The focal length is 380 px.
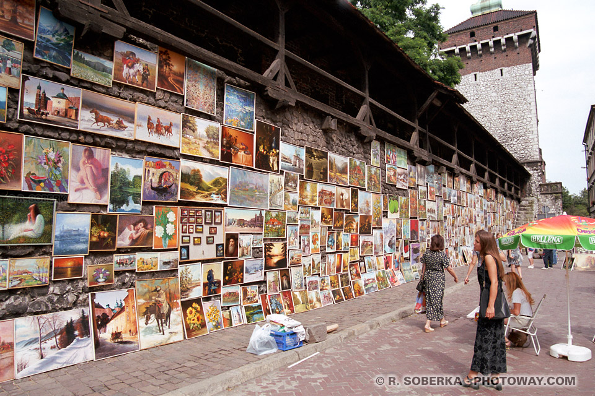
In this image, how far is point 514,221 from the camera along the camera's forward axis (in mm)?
30516

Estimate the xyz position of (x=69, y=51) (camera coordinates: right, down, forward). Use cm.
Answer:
(-262, -169, 432)

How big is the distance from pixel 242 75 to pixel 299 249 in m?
3.41

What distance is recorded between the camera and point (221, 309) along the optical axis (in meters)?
5.77

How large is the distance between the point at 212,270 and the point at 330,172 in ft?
12.4

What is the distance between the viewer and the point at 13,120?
3.91 metres

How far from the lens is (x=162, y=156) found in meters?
5.20

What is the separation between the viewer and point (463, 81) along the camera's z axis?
37500 millimetres

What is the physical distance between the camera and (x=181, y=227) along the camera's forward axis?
17.5ft

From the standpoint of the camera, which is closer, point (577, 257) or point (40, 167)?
point (40, 167)

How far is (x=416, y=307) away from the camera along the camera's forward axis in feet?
22.2

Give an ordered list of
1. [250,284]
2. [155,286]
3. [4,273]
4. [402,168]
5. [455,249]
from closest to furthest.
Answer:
[4,273]
[155,286]
[250,284]
[402,168]
[455,249]

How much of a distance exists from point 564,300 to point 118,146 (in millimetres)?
10094

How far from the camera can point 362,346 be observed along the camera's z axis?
211 inches

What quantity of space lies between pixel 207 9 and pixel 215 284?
13.5ft

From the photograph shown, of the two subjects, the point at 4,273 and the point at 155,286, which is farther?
the point at 155,286

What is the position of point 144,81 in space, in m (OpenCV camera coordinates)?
(-2.04, -1.55, 5.03)

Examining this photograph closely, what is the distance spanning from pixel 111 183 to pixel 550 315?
8107 millimetres

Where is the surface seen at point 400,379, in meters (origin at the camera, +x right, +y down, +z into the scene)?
(1.13, 2.00, 4.13)

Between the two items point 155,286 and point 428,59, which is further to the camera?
point 428,59

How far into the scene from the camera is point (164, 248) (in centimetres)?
512

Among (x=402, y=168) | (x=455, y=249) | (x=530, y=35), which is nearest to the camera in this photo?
(x=402, y=168)

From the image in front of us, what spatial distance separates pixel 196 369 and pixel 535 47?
42.3m
